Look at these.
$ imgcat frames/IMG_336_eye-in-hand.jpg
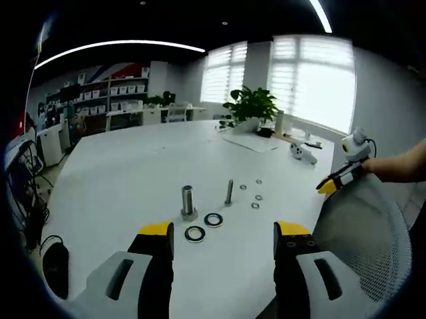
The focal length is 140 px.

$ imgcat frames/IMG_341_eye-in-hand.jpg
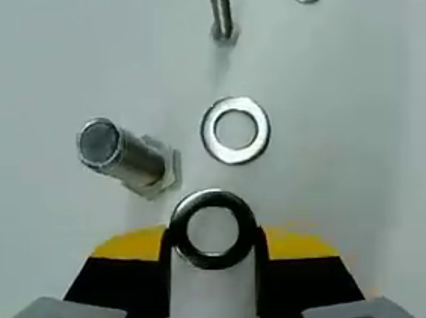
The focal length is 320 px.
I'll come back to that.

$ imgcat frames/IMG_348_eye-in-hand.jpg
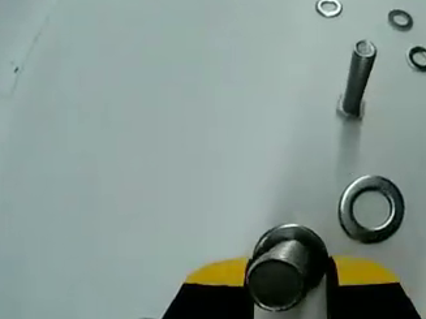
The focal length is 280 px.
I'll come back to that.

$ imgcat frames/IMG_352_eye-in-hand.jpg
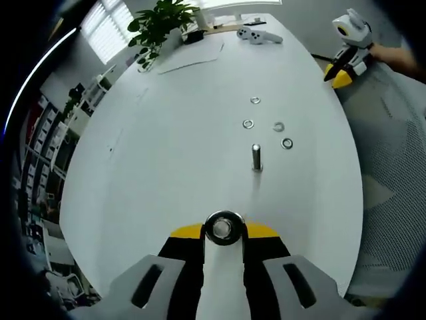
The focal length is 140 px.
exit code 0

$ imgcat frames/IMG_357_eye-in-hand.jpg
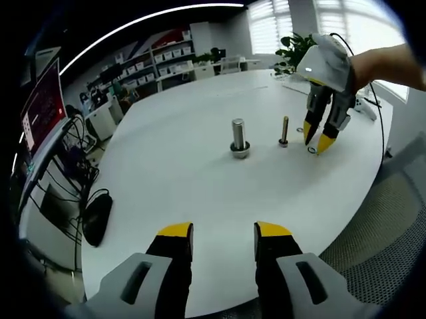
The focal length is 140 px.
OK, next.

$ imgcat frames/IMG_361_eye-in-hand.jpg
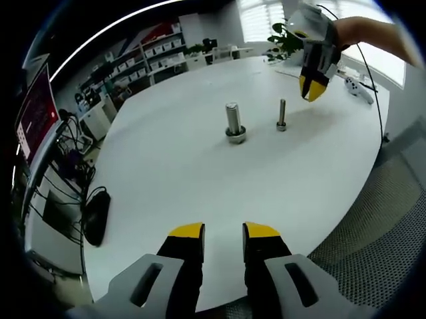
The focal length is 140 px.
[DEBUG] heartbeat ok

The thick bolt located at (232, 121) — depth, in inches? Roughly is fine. It's roughly 9in from the lens.
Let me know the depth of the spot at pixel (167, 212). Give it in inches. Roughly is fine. 7in or so.
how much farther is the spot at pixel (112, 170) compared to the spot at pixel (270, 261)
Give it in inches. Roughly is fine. That's about 9in.
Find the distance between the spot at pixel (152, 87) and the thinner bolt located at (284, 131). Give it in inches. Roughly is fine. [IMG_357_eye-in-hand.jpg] approx 210in
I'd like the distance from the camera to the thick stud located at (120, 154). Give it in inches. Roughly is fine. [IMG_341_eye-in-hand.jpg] The depth is 4in.
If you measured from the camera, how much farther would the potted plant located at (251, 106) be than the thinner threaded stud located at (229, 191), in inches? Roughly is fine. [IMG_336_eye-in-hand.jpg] I'd say 26in.
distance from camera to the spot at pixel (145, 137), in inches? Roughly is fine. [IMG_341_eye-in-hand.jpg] Around 7in.
